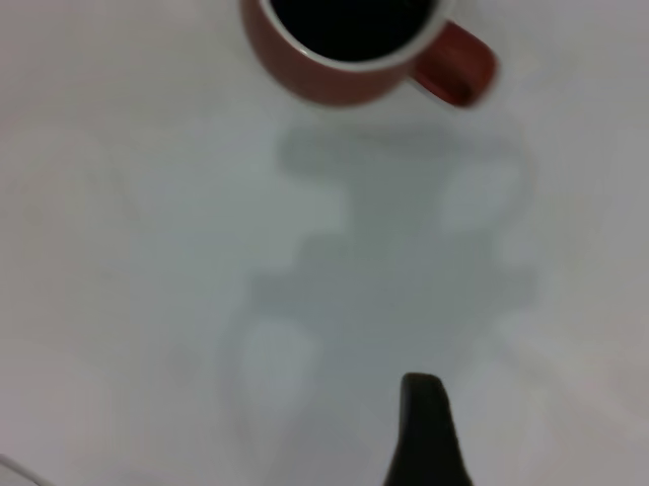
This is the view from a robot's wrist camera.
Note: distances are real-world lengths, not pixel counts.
est. distance the point at <637, 118> to the point at <286, 118> ... 20.1 centimeters
the point at <637, 118> distance to camera ... 35.7 centimeters
the point at <83, 65> / the point at <297, 375> distance ... 20.4 centimeters
camera range to the point at <450, 210> ... 35.2 centimeters
direct distance the point at <302, 353>–the point at <450, 210> ... 11.8 centimeters
camera depth of the point at <297, 375> ... 35.4 centimeters
distance camera to the point at <302, 353> ... 35.3 centimeters
